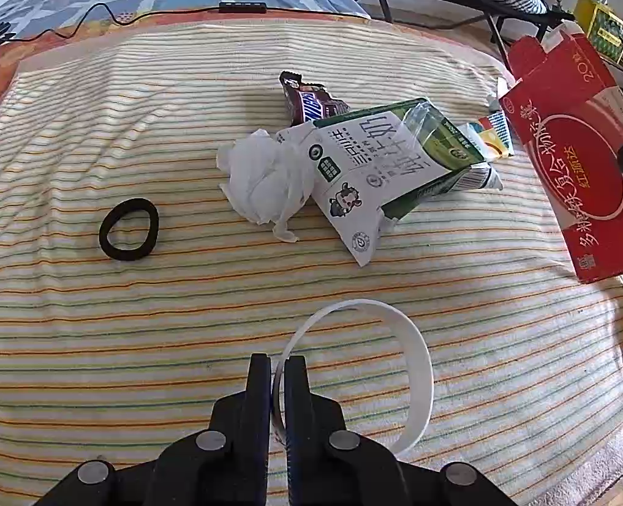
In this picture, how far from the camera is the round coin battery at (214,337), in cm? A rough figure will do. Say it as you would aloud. Not in view.
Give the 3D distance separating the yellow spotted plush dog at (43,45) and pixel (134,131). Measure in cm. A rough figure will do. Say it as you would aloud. Not in view.
